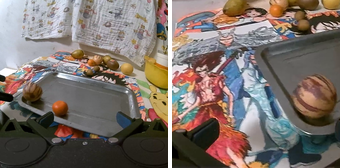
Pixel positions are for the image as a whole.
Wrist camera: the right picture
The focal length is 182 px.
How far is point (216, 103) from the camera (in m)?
0.241
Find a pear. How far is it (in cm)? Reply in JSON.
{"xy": [234, 5], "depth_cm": 45.7}
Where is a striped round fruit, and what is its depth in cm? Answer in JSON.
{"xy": [314, 96], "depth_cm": 18.4}
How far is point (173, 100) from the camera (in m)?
0.239
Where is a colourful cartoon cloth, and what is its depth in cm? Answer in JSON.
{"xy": [207, 82], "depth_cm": 26.5}
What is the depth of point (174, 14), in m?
0.473
